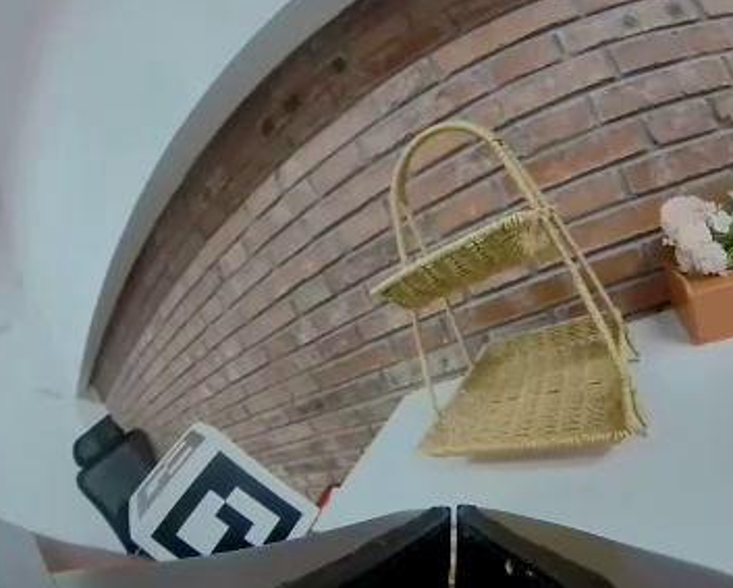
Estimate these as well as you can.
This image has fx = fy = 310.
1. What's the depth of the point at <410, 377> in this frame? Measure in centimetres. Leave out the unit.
62.9
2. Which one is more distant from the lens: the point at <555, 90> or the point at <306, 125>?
point at <306, 125>
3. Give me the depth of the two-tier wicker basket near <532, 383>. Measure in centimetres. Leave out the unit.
35.7
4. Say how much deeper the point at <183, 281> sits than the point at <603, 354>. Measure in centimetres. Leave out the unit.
62.1
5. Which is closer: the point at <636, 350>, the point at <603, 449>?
point at <603, 449>
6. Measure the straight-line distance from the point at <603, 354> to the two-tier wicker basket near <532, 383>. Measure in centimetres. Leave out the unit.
10.2
